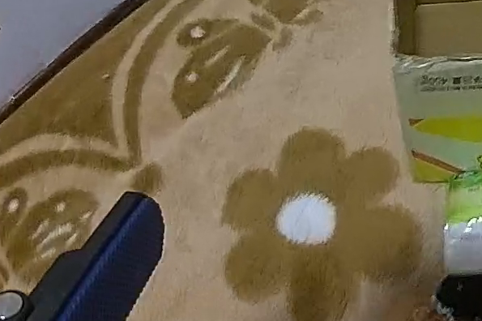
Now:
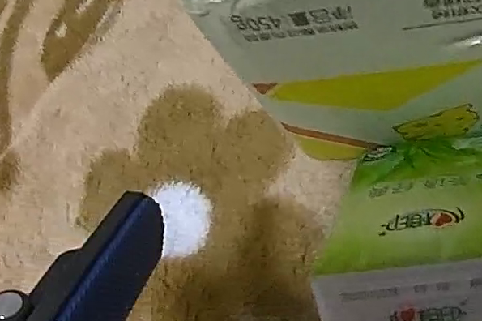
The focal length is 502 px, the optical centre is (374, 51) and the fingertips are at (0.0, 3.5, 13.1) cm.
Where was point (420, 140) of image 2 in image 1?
out of view
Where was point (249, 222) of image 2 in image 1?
[365, 221]
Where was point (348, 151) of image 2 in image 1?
[443, 174]
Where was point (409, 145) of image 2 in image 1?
out of view
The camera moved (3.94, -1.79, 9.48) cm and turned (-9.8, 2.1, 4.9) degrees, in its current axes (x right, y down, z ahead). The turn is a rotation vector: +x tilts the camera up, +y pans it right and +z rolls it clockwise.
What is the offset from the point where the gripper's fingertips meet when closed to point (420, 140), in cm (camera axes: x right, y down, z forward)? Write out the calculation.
Same point in image 1: out of view, so can't triangulate
Depth ≈ 16.5 cm
Right of the camera = (x − centre x) × depth / focal length = (420 − 374) × 16.5 / 502 = 1.5 cm
Down from the camera = (y − centre y) × depth / focal length = (140 − 51) × 16.5 / 502 = 2.9 cm
Offset = (right, down, depth) − fingertips = (1.5, 2.9, 16.5) − (0.0, 3.5, 13.1) = (1.5, -0.6, 3.4) cm
Is that point where the fingertips would close? no
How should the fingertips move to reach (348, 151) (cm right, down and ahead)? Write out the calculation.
Same point in image 1: (443, 174)
Lens distortion: small
With the camera's turn undone = (443, 174) rotated by (9.8, -2.1, -4.9) degrees = (429, 80)
Parallax in x = 429 − 348 = 81 px
Pixels from centre = 429 − 374 = 55 px
Depth = (focal length × move right − pixels from centre × move ahead) / parallax = (502 × 3.94 − 55 × 9.48) / 81 = (1977.88 − 521.4) / 81 = 1456.48 / 81 = 18.0 cm
Right of the camera = (x − centre x) × depth / focal length = (348 − 374) × 18.0 / 502 = -0.9 cm
Down from the camera = (y − centre y) × depth / focal length = (151 − 51) × 18.0 / 502 = 3.6 cm
Offset = (right, down, depth) − fingertips = (-0.9, 3.6, 18.0) − (0.0, 3.5, 13.1) = (-0.9, 0.1, 4.9) cm
Is that point where the fingertips would close? no
